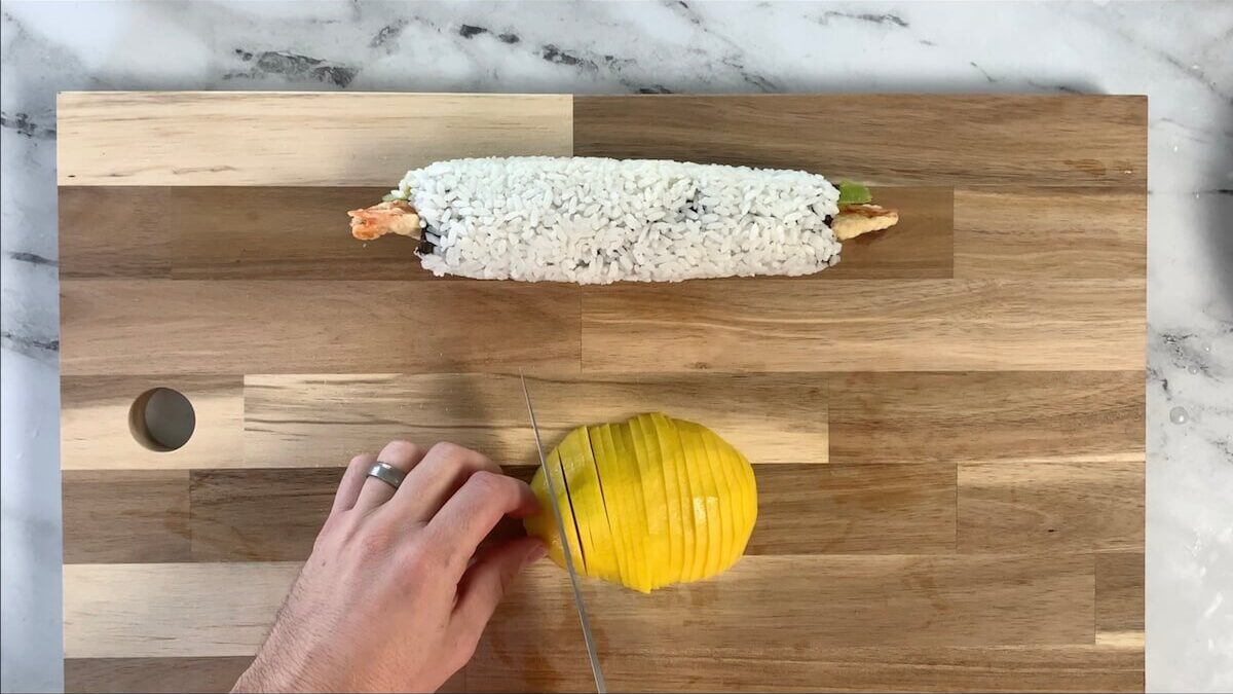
the sushi roll z-depth:
53.9 cm
the sushi roll tip-to-tip length:
24.3 cm
grip width for the sushi roll:
5.3 cm
object width the mango half:
7.9 cm
depth reading for the mango half:
54.1 cm
